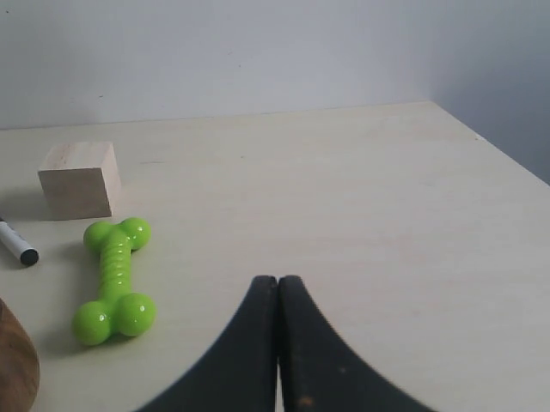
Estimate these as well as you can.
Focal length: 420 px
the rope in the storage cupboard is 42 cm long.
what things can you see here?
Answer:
there's a green bone-shaped toy, a pale block, a white and black marker-like thing, part of a brown rounded object and the dark gripper, all on or above a light table.
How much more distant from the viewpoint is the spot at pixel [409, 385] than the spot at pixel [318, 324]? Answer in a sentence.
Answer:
Seen from the camera, the spot at pixel [409, 385] lies further off than the spot at pixel [318, 324] by about 19.9 cm.
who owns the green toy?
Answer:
i can't tell who owns it from a photo.
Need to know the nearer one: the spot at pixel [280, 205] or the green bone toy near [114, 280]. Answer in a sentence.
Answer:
Of the spot at pixel [280, 205] and the green bone toy near [114, 280], the lower depth value goes to the green bone toy near [114, 280].
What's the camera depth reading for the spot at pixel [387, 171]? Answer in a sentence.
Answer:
The spot at pixel [387, 171] lies at roughly 53.6 cm from the camera.
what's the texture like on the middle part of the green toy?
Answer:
ridged, with bumpy bands
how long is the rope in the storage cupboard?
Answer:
the rope in the storage cupboard is 42 cm long.
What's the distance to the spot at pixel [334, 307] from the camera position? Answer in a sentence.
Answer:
The distance between the lens and the spot at pixel [334, 307] is 34.4 cm.
